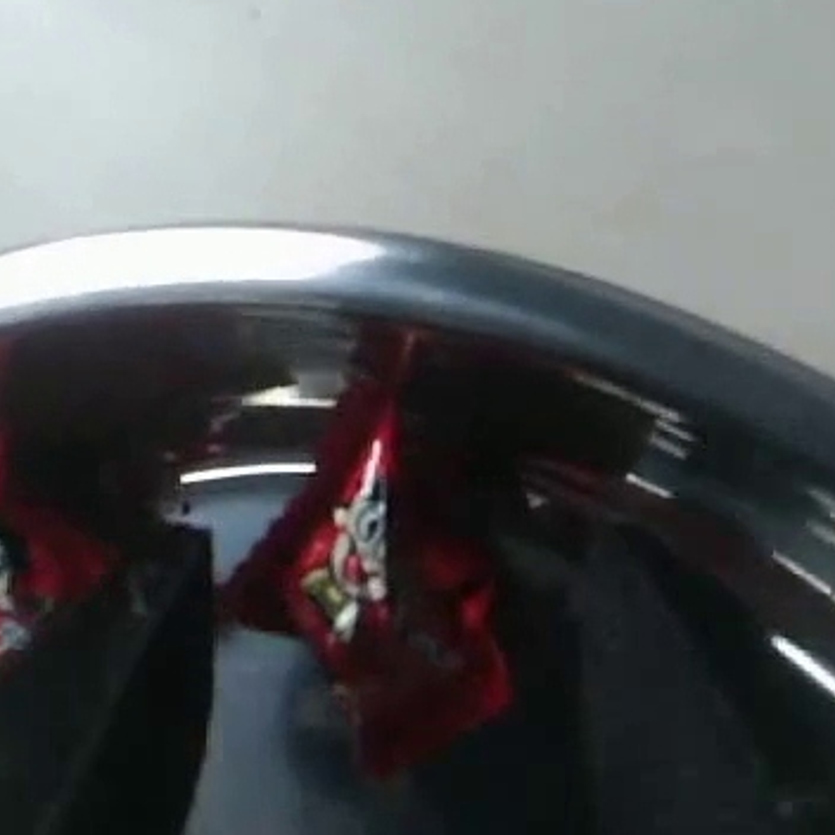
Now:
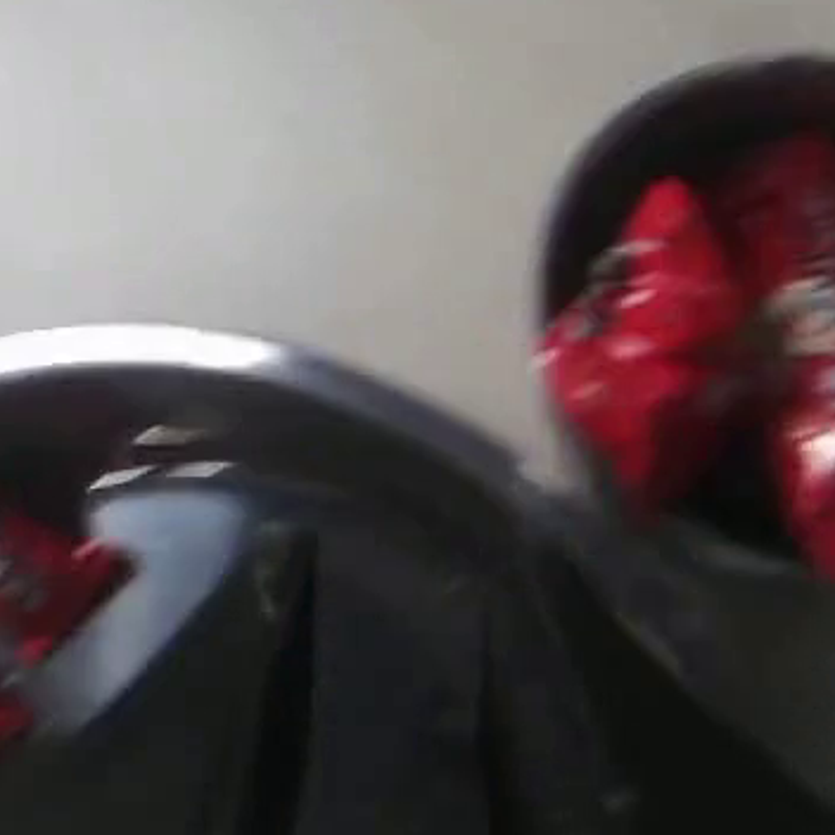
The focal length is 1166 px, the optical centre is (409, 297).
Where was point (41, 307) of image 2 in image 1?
[98, 199]
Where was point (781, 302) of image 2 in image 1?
out of view
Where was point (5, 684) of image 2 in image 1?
hidden
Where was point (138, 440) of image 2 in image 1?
[254, 413]
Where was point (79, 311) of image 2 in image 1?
[156, 207]
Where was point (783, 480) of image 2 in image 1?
out of view
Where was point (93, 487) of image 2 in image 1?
[180, 482]
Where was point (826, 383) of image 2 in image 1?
out of view
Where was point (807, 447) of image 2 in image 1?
out of view
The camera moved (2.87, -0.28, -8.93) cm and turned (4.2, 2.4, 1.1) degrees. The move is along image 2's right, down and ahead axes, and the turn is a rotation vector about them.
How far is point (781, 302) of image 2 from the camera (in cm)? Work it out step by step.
Same point in image 1: out of view, so can't triangulate
Estimated depth: about 14.5 cm
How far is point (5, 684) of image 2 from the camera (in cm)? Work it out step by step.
Same point in image 1: hidden, so can't triangulate
Estimated depth: about 23.3 cm
